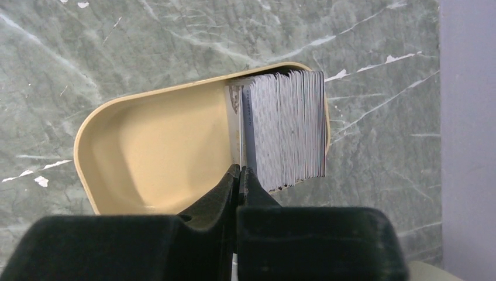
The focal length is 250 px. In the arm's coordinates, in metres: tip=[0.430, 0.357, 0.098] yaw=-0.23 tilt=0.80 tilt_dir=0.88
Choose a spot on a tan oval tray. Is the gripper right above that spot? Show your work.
Tan oval tray: at (152, 151)
Spot straight below the gripper: (208, 145)
Gap right in the picture: about -0.046 m
Gap up in the picture: about -0.001 m
Picture right, in the arm's axes = (cos(yaw), sin(yaw)) = (cos(-0.23), sin(-0.23)) = (0.974, -0.228)
Picture up, in the arm's axes = (-sin(yaw), cos(yaw)) = (0.228, 0.974)
Move = gap right * picture right + gap up * picture up = -0.046 * (0.974, -0.228) + (-0.001) * (0.228, 0.974) = (-0.045, 0.010) m
New position = tip + move = (0.430, 0.357) + (-0.045, 0.010) = (0.385, 0.367) m
Length of the move = sqrt((-0.045)^2 + 0.010^2) = 0.046 m
Lined up (within 0.02 m)? 0.046 >= 0.02, so no
